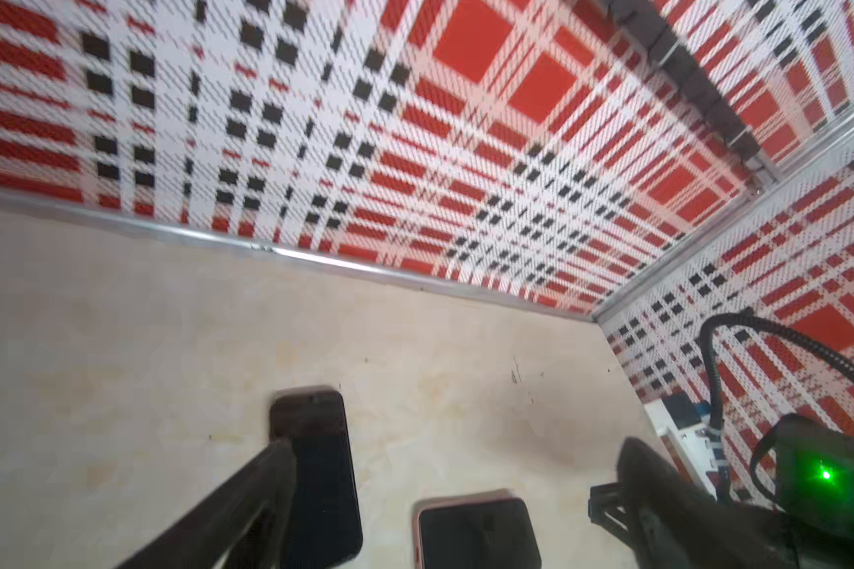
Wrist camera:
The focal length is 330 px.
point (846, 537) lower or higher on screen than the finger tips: lower
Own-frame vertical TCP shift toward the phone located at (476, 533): down
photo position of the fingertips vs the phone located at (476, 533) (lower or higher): higher
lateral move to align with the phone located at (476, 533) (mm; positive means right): 25
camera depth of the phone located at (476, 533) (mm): 373
